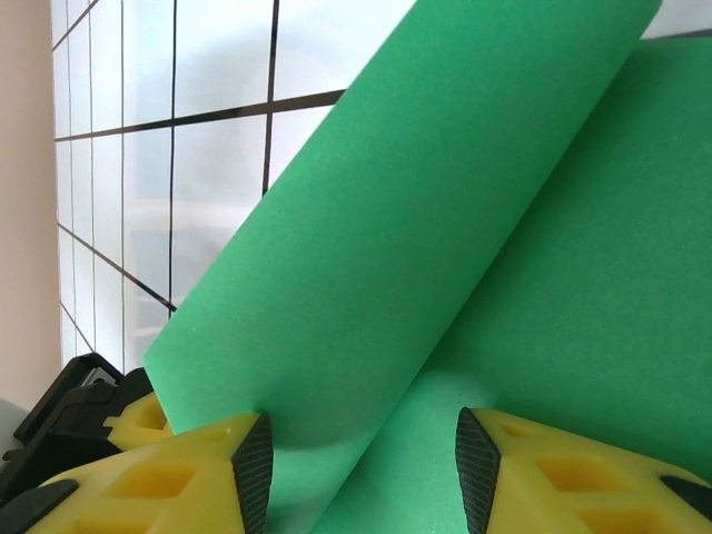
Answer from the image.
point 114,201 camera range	331 mm
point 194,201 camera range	215 mm
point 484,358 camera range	93 mm
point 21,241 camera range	551 mm
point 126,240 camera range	310 mm
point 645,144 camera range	70 mm
